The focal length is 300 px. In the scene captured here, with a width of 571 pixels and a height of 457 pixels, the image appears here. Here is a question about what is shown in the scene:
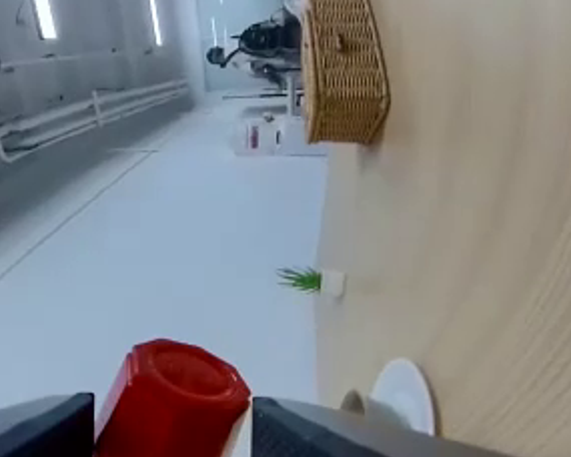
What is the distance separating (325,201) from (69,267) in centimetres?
114.0

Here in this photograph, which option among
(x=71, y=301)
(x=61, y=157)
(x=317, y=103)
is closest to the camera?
(x=317, y=103)

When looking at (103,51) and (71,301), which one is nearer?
(71,301)

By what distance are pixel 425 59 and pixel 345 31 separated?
179 millimetres

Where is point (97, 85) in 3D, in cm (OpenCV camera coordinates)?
(-247.9, -212.6, 349.4)

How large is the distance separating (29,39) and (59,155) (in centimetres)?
140.9

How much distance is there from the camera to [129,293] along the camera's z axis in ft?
3.339

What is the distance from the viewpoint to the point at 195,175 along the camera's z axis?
2.213 m

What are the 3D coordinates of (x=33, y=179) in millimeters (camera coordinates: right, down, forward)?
(-2414, -557, 2260)

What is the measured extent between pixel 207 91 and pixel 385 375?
5.750 meters

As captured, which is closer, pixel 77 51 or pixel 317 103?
pixel 317 103

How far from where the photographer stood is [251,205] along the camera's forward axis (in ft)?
5.741

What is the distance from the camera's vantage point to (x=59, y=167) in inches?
101.13

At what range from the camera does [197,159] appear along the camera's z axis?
2608 millimetres

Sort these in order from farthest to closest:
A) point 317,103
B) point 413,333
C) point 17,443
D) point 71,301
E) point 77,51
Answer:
point 77,51, point 71,301, point 317,103, point 413,333, point 17,443

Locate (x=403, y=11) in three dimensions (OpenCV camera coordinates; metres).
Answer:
(0.148, -0.239, 0.319)

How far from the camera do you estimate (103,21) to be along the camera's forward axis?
3.473 metres

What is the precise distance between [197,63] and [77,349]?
18.112ft

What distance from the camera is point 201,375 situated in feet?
0.301

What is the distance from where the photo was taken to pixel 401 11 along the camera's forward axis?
1.062ft

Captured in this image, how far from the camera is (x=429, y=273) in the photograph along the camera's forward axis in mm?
286

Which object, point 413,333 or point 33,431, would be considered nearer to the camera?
point 33,431

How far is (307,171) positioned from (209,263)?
1.305m
